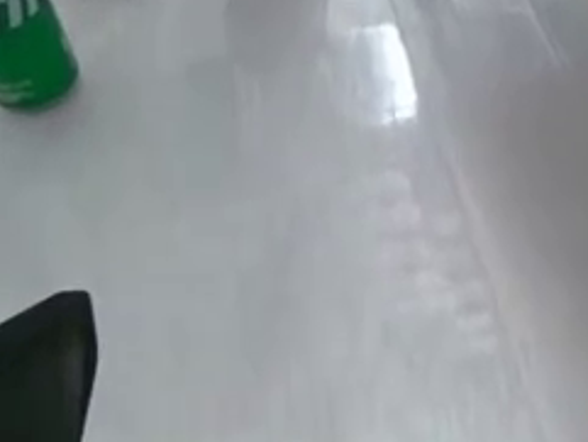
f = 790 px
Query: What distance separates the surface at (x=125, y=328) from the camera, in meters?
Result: 0.433 m
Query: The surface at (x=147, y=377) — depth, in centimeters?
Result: 41.2 cm
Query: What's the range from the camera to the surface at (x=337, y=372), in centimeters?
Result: 39.7 cm
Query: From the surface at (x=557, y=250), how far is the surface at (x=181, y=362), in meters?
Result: 0.209 m
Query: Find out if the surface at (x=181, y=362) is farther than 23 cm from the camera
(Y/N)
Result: Y
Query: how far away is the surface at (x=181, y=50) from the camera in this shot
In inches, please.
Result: 23.0 in
